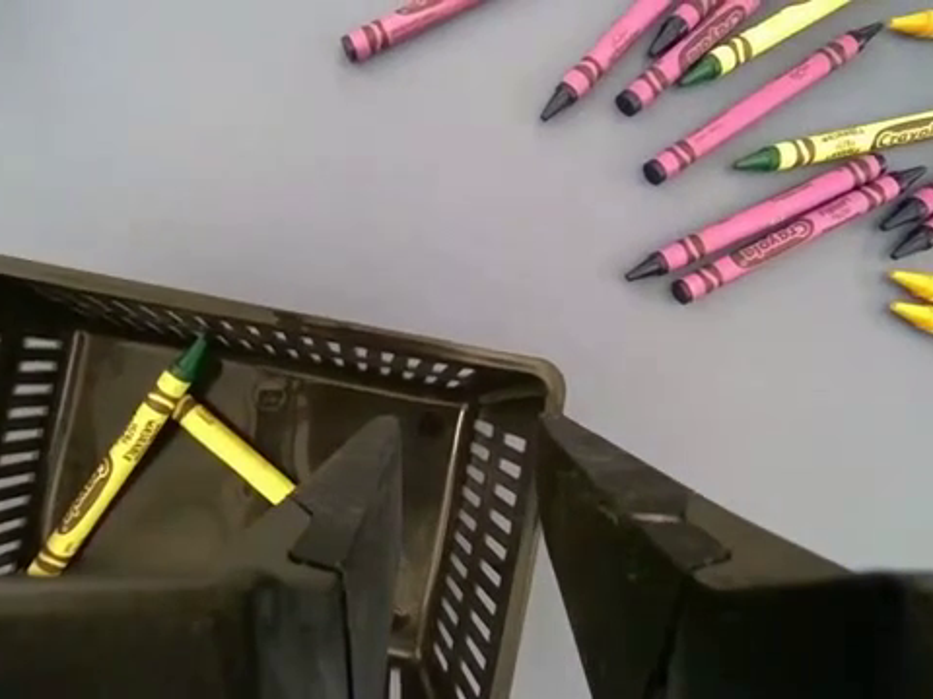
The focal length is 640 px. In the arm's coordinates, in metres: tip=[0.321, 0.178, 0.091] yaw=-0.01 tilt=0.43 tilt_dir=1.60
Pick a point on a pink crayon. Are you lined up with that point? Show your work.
Pink crayon: pixel (860, 171)
Going straight down, the gripper lands at: (442, 424)
Offset right in the image: about 0.134 m
Offset up in the image: about 0.081 m
Image right, in the arm's axes = (cos(yaw), sin(yaw)) = (cos(-0.01), sin(-0.01)) = (1.000, -0.010)
Image up, in the arm's axes = (-sin(yaw), cos(yaw)) = (0.010, 1.000)
Move = offset right * image right + offset up * image up = 0.134 * (1.000, -0.010) + 0.081 * (0.010, 1.000) = (0.135, 0.080) m
Goal = tip + move = (0.321, 0.178) + (0.135, 0.080) = (0.456, 0.258) m
Length of the move = sqrt(0.135^2 + 0.080^2) = 0.157 m
Lined up (within 0.02 m)? 0.157 >= 0.02, so no
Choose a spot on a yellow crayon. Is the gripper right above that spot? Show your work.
Yellow crayon: pixel (125, 455)
Going straight down, the gripper lands at: (442, 424)
Offset right in the image: about -0.095 m
Offset up in the image: about -0.008 m
Image right, in the arm's axes = (cos(yaw), sin(yaw)) = (cos(-0.01), sin(-0.01)) = (1.000, -0.010)
Image up, in the arm's axes = (-sin(yaw), cos(yaw)) = (0.010, 1.000)
Move = offset right * image right + offset up * image up = -0.095 * (1.000, -0.010) + (-0.008) * (0.010, 1.000) = (-0.095, -0.007) m
Goal = tip + move = (0.321, 0.178) + (-0.095, -0.007) = (0.226, 0.171) m
Length of the move = sqrt((-0.095)^2 + (-0.007)^2) = 0.095 m
Lined up (within 0.02 m)? 0.095 >= 0.02, so no
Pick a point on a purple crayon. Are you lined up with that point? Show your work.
Purple crayon: pixel (842, 210)
Going straight down, the gripper lands at: (442, 424)
Offset right in the image: about 0.128 m
Offset up in the image: about 0.068 m
Image right, in the arm's axes = (cos(yaw), sin(yaw)) = (cos(-0.01), sin(-0.01)) = (1.000, -0.010)
Image up, in the arm's axes = (-sin(yaw), cos(yaw)) = (0.010, 1.000)
Move = offset right * image right + offset up * image up = 0.128 * (1.000, -0.010) + 0.068 * (0.010, 1.000) = (0.129, 0.067) m
Goal = tip + move = (0.321, 0.178) + (0.129, 0.067) = (0.450, 0.245) m
Length of the move = sqrt(0.129^2 + 0.067^2) = 0.145 m
Lined up (within 0.02 m)? 0.145 >= 0.02, so no
